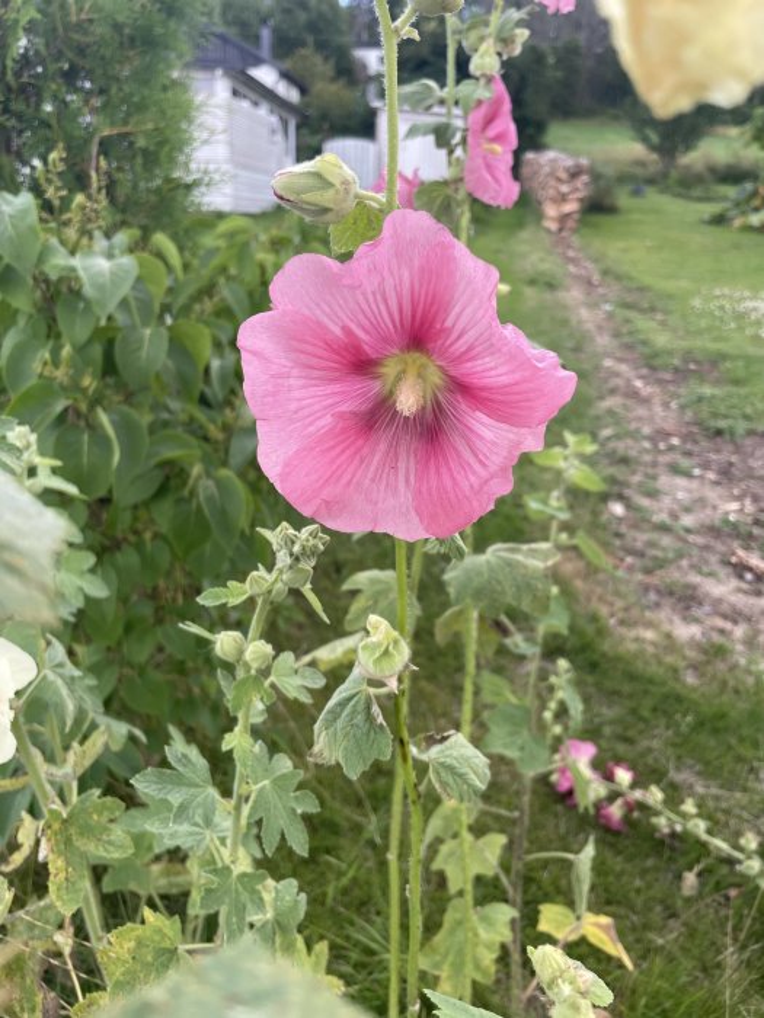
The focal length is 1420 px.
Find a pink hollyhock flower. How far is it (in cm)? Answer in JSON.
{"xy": [396, 384], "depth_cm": 49.4}
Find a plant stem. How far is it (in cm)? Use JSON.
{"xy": [411, 796], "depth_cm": 51.3}
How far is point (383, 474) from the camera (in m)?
0.492
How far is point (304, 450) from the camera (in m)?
0.487
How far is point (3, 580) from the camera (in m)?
0.418
